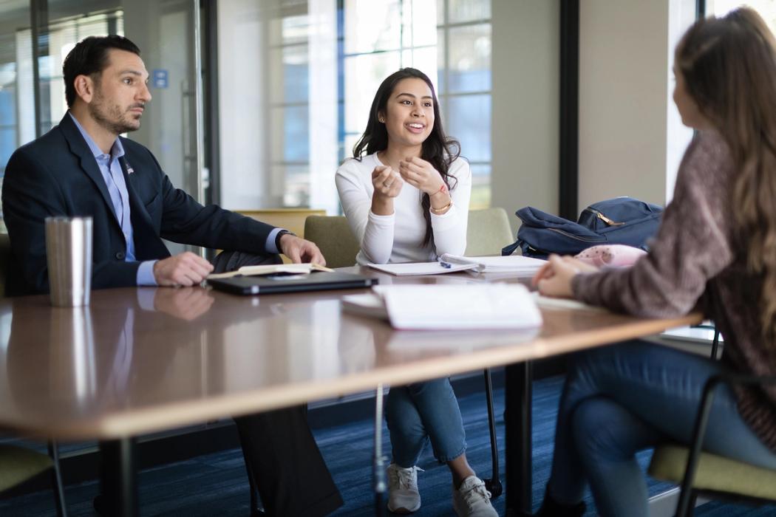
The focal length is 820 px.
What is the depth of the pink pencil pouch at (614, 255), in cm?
186.5
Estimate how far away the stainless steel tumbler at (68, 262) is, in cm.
147.3
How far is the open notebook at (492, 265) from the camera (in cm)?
195.8
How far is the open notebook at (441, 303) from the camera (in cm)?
118.9
